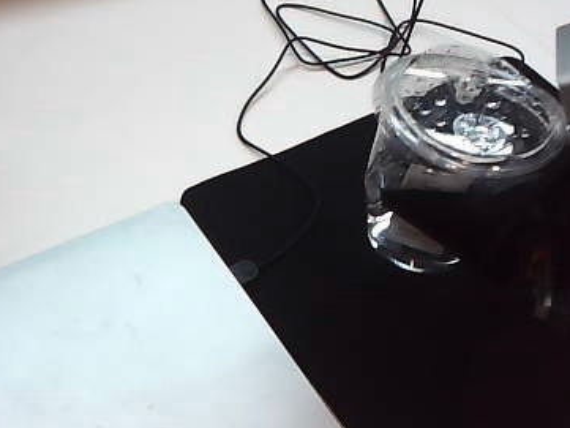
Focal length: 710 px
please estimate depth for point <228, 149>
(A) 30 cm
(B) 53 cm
B
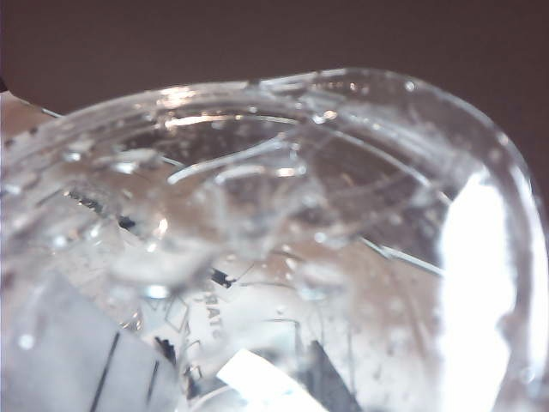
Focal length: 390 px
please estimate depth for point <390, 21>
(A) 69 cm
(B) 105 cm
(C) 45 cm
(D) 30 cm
D
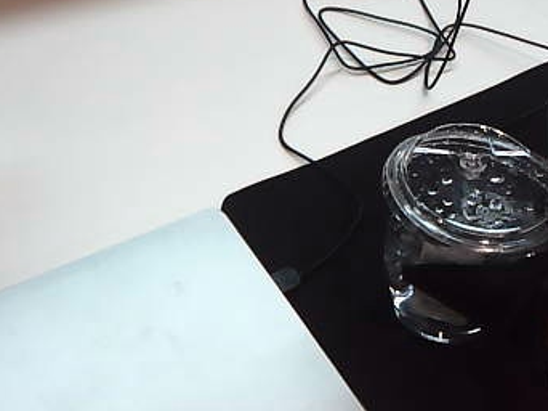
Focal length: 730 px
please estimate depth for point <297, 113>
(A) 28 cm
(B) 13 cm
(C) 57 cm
C
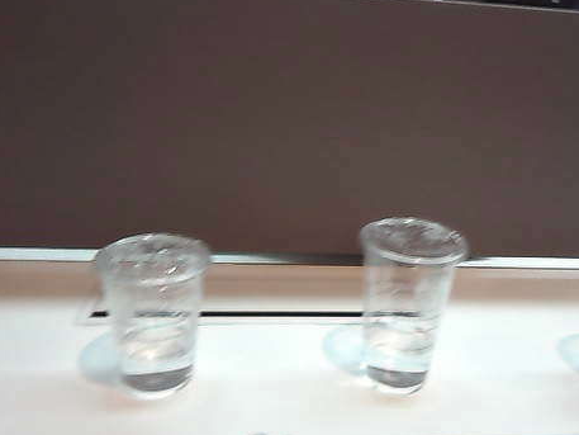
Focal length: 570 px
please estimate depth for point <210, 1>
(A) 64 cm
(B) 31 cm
A
